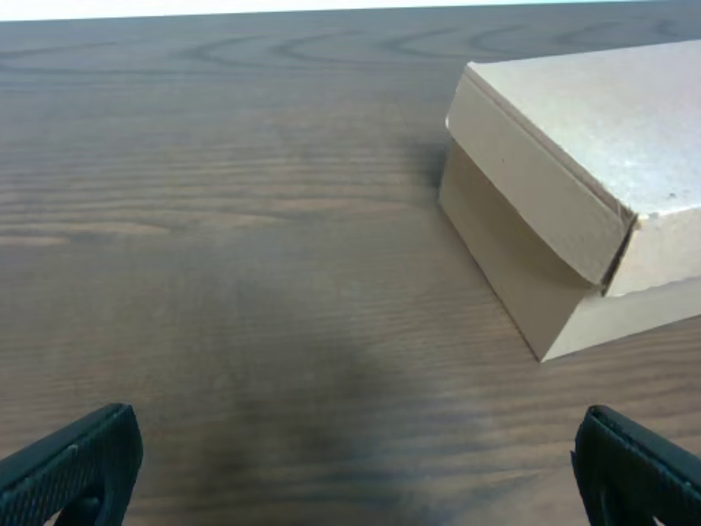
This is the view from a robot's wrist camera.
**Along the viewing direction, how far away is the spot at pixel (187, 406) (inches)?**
8.9 inches.

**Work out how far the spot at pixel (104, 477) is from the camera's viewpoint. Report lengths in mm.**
83 millimetres.

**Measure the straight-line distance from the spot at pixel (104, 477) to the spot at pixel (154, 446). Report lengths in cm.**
14.5 centimetres.

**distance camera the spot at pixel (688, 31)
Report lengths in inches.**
21.7 inches.

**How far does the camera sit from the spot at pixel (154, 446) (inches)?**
8.4 inches.

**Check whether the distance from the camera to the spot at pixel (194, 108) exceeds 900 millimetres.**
No.

